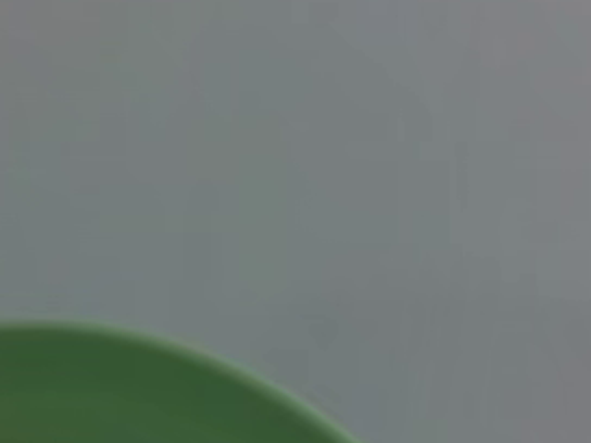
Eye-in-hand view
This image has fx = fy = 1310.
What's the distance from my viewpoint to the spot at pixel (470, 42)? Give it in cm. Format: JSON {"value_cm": 55.5}
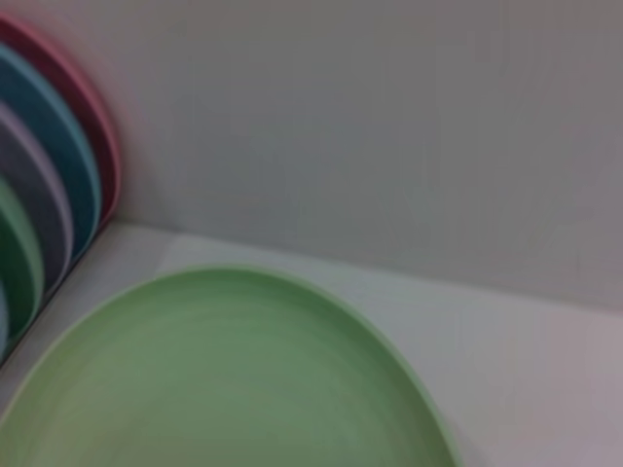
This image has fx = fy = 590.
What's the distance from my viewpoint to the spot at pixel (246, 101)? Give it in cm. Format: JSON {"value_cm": 36.5}
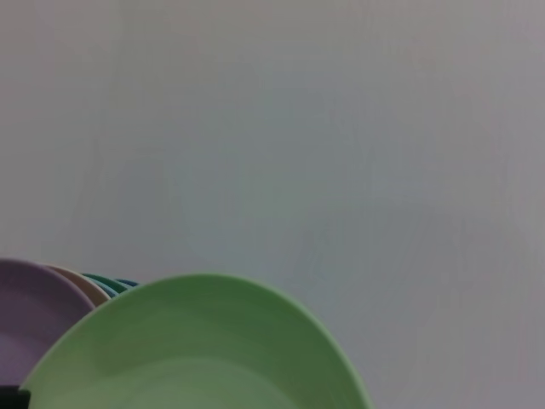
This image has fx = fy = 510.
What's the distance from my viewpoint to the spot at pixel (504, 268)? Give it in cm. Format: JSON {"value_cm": 48.7}
